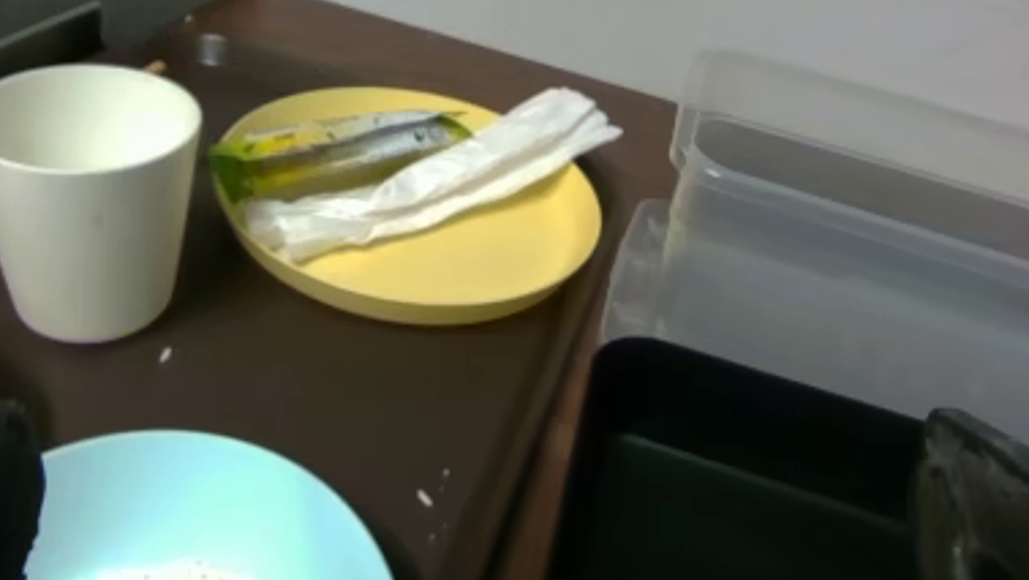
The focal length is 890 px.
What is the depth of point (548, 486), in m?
0.306
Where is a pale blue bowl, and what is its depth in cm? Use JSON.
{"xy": [292, 510], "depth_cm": 25.0}
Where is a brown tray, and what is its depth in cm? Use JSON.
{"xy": [390, 390], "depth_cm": 33.1}
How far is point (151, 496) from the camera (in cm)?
24.7
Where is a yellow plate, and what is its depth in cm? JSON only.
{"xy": [485, 254], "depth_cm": 41.1}
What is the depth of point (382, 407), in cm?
32.3
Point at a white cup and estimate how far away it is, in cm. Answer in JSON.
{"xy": [83, 194], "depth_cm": 28.0}
